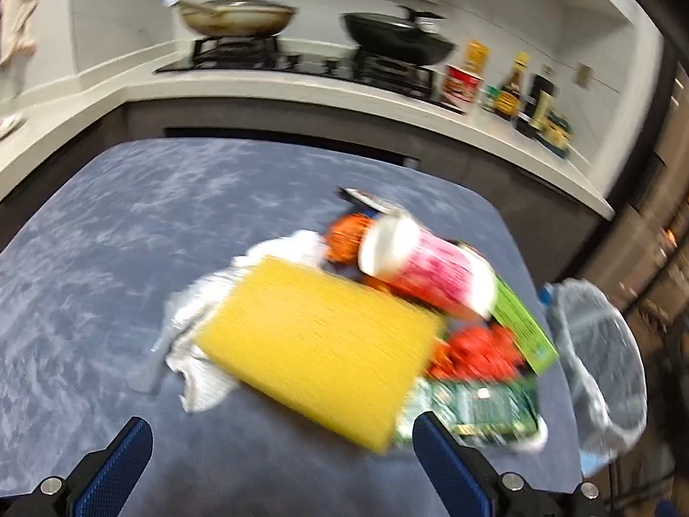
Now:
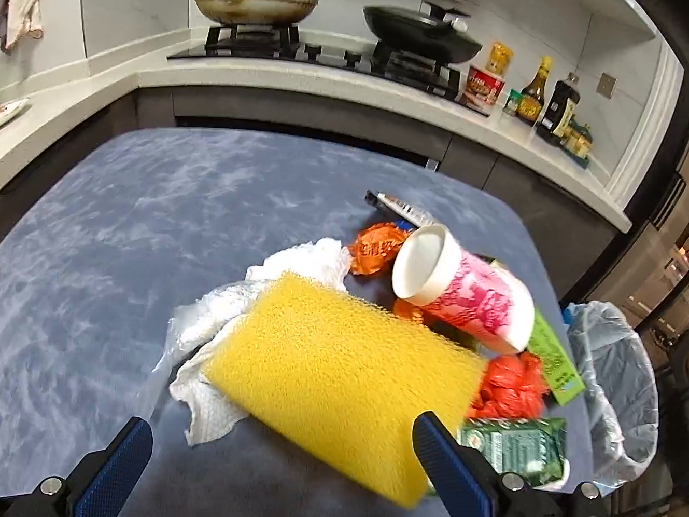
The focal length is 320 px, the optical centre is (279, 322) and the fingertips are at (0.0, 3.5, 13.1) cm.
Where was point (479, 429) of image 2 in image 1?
[446, 385]
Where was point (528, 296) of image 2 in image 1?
[488, 268]
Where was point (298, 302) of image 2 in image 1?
[279, 282]
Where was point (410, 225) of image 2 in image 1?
[379, 214]
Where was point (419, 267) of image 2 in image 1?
[381, 245]
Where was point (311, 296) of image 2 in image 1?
[290, 276]
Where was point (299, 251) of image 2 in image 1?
[278, 241]
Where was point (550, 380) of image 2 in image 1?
[524, 350]
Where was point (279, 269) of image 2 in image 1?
[261, 256]
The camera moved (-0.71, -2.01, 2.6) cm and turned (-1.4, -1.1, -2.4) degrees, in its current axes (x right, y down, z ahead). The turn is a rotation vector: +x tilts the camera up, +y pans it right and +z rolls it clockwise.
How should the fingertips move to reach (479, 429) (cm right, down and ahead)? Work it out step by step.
In image 1: (446, 385)
Lens distortion: too large to triangulate
Estimated depth ≈ 14.0 cm
Right of the camera ≈ 10.7 cm
Down from the camera ≈ 5.7 cm
Offset = (right, down, depth) − fingertips = (10.7, 5.7, 14.0) − (0.0, 3.5, 13.1) = (10.7, 2.2, 0.9) cm
Between the fingers? no
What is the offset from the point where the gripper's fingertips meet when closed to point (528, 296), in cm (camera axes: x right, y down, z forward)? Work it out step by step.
In image 1: (488, 268)
Lens distortion: too large to triangulate
Estimated depth ≈ 16.2 cm
Right of the camera ≈ 16.2 cm
Down from the camera ≈ -1.7 cm
Offset = (right, down, depth) − fingertips = (16.2, -1.7, 16.2) − (0.0, 3.5, 13.1) = (16.2, -5.2, 3.1) cm
Between the fingers? no
